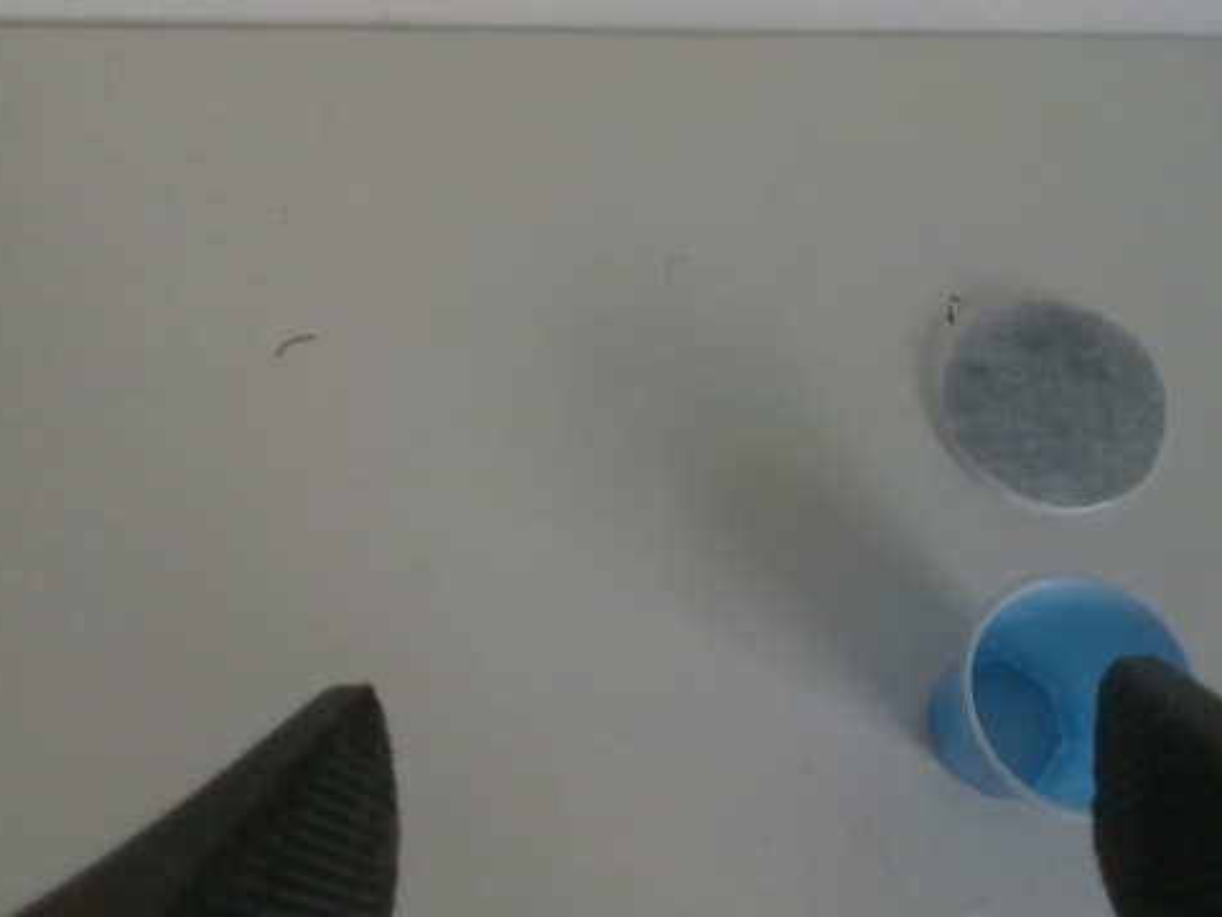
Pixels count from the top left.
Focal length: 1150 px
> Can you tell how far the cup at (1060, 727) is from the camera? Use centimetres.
about 40.3 centimetres
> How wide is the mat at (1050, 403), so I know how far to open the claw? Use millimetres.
about 89 millimetres
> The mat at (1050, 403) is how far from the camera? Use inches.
about 18.0 inches
